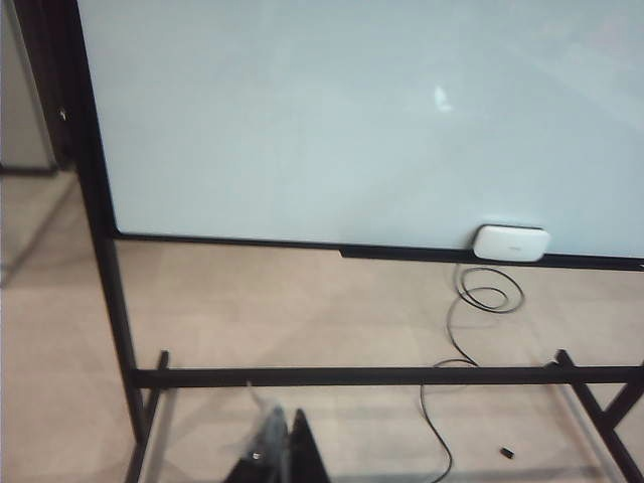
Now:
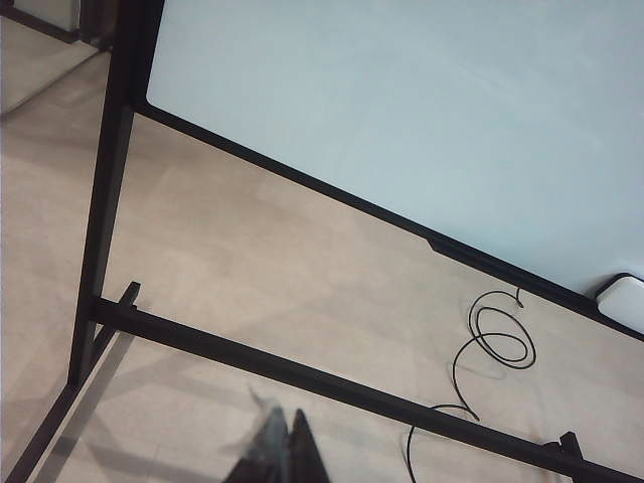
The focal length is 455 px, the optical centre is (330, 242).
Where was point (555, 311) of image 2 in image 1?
hidden
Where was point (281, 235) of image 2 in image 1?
[273, 272]
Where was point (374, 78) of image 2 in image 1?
[251, 166]
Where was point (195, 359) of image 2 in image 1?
[231, 394]
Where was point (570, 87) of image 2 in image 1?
[371, 128]
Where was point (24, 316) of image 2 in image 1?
[89, 406]
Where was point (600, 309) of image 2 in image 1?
[476, 254]
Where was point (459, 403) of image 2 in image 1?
[460, 357]
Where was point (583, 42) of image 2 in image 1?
[363, 102]
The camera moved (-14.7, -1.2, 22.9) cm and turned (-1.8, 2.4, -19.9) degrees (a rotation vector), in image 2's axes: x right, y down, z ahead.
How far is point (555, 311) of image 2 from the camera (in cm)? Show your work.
Same point in image 1: hidden, so can't triangulate
Depth by eye ≈ 192.4 cm
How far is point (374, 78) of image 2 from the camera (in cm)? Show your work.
Same point in image 1: (251, 166)
Lens distortion: small
Without the rotation = (251, 166) rotated by (1.8, -2.4, 19.9) degrees = (265, 125)
Parallax in x = 265 - 374 = -109 px
Pixels from centre = 265 - 330 = -65 px
Depth = (focal length × move right - pixels from centre × move ahead) / parallax = (455 × (-14.7) - (-65) × 22.9) / (-109) = (-6688.5 - (-1488.5)) / (-109) = -5200 / (-109) = 47.7 cm
